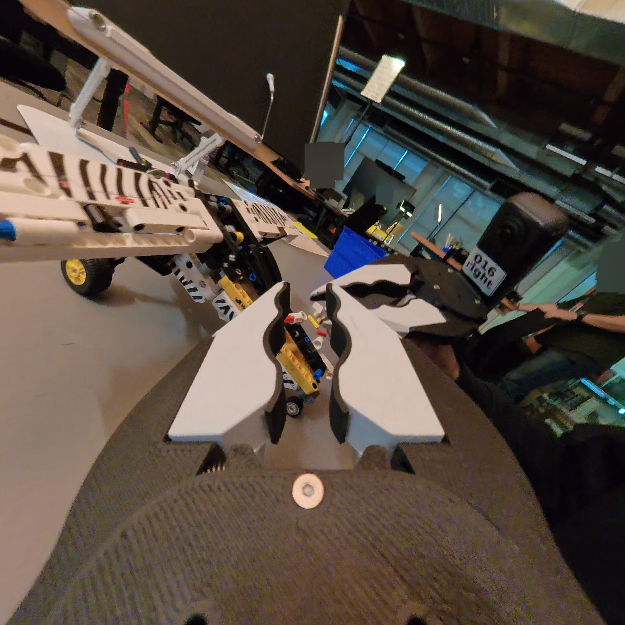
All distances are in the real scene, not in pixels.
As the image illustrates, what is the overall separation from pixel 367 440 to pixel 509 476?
1.21 inches

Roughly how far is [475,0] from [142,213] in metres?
3.457

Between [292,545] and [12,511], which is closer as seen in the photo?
[292,545]

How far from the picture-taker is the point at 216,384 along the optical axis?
0.077 m

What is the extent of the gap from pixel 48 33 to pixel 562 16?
10.063ft

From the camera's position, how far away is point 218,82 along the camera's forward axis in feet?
1.080

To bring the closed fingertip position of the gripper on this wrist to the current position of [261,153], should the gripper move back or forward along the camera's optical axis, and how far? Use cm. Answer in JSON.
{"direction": "forward", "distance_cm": 26.9}

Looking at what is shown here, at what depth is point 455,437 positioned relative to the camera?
0.063m

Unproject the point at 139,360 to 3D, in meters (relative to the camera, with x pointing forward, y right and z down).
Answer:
(0.167, -0.110, 0.030)

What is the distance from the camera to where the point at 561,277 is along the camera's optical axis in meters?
4.667

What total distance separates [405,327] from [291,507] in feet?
0.528

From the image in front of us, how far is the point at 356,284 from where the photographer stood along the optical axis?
0.205 metres

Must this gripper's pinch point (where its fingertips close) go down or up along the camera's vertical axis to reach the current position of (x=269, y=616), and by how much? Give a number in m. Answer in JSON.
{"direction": "down", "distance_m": 0.057}

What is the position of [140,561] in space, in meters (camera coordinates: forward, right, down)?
(0.042, -0.027, 0.040)

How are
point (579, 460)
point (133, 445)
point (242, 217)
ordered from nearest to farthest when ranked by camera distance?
1. point (133, 445)
2. point (242, 217)
3. point (579, 460)

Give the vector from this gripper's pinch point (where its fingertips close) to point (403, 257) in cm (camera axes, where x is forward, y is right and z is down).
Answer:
(9.7, 8.6, -3.8)

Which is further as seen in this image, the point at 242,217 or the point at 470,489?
the point at 242,217

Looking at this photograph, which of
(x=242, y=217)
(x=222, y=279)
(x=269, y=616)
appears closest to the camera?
(x=269, y=616)

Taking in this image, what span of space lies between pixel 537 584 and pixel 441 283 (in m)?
0.223

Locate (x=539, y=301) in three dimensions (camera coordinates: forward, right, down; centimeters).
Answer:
(485.2, 420.2, -20.8)

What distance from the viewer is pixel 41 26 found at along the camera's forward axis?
1.125 meters

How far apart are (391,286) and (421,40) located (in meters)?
5.395

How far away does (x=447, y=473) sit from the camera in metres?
0.057

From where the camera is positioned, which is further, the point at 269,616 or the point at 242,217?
the point at 242,217

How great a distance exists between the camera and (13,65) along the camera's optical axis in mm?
1244

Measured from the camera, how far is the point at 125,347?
168 mm

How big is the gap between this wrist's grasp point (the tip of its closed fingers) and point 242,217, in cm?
9.3
